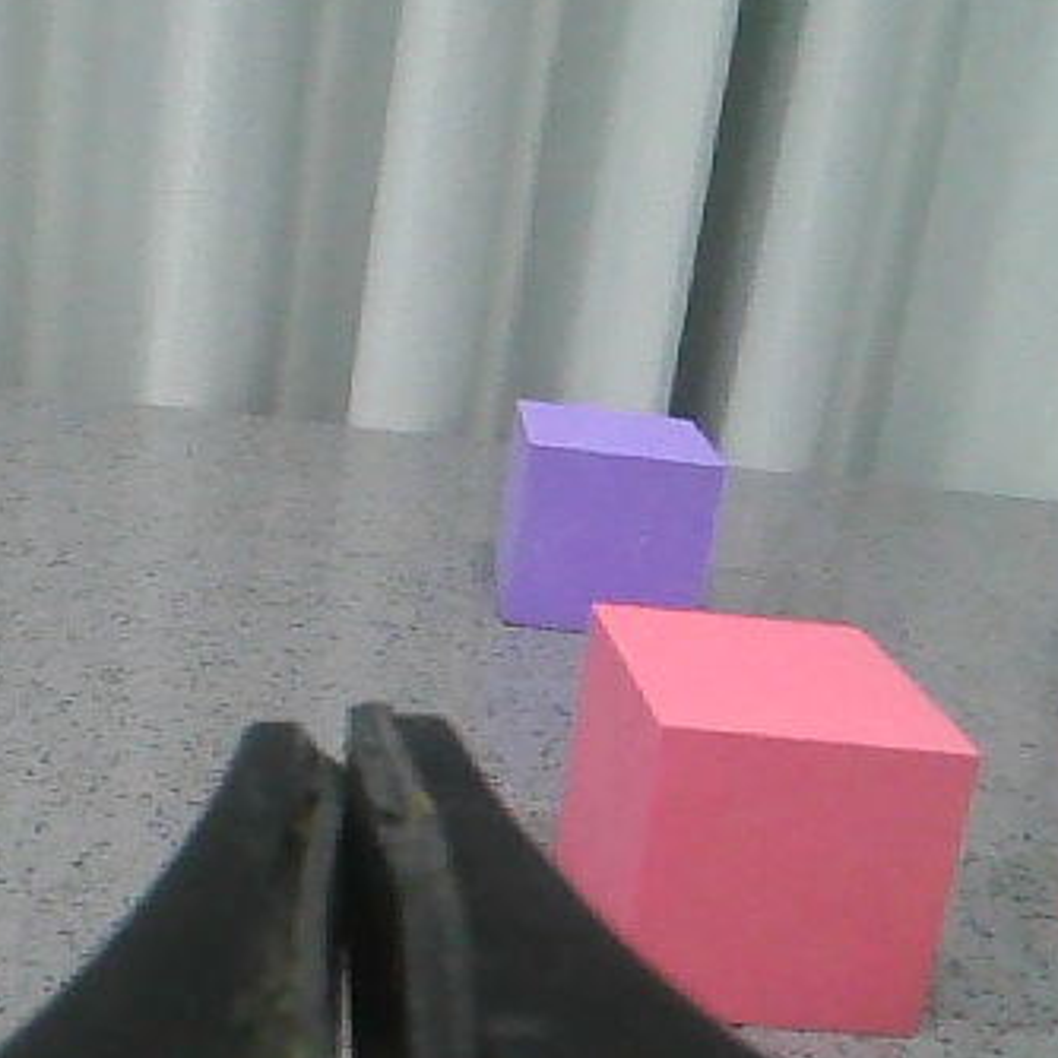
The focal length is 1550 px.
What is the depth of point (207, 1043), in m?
0.073
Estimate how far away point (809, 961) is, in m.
0.295
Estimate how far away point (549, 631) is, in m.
0.490
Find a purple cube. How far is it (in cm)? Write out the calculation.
Pixel: (612, 492)
Edges: (506, 509), (713, 535)
Apparent span = sqrt((713 - 506)^2 + (535 - 509)^2) = 209 px
Real span: about 6.4 cm
Distance from the camera = focal length * real span / apparent span = 1550 * 6.4 / 209 = 47.5 cm
